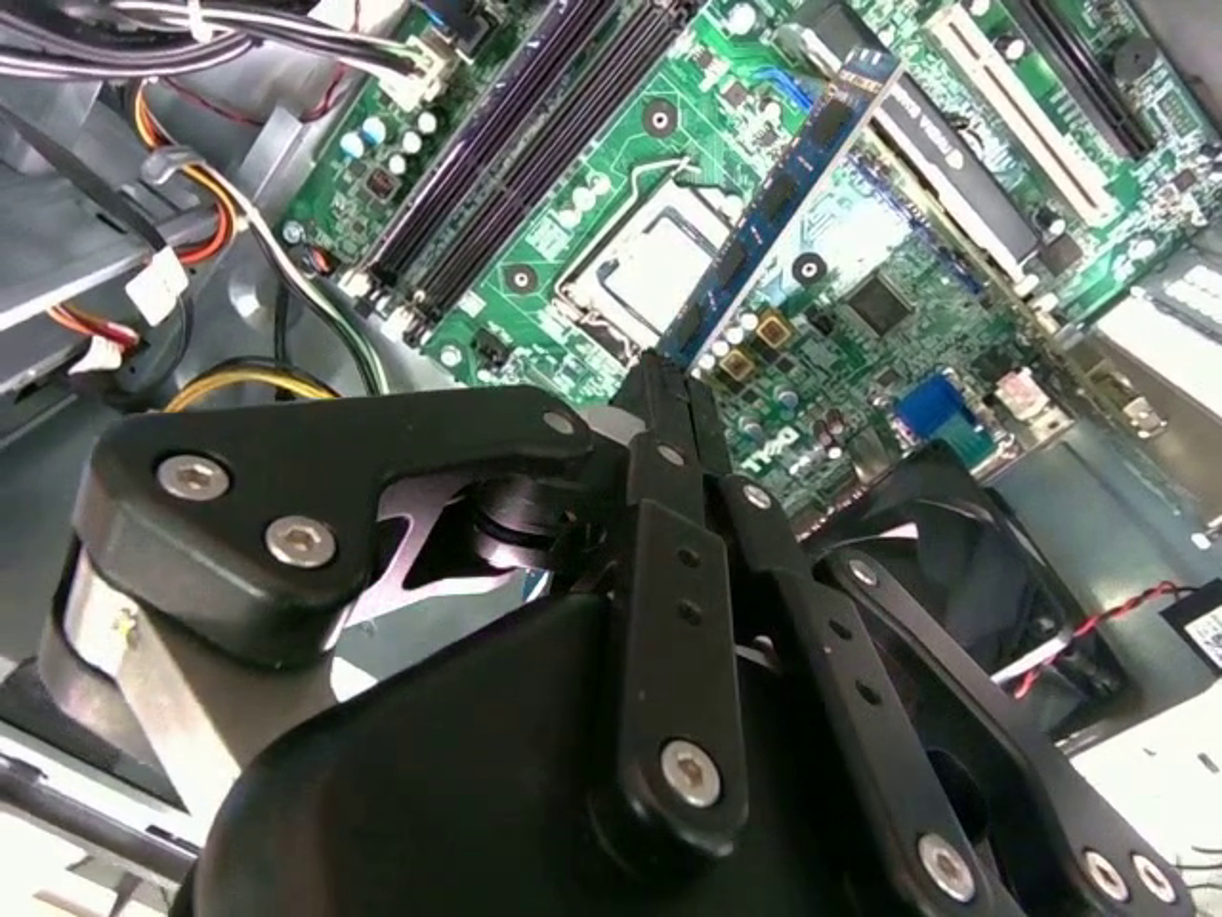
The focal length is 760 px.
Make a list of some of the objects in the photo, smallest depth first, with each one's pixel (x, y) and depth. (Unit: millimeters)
black computer fan: [951, 541]; 227 mm
green motherboard: [877, 327]; 283 mm

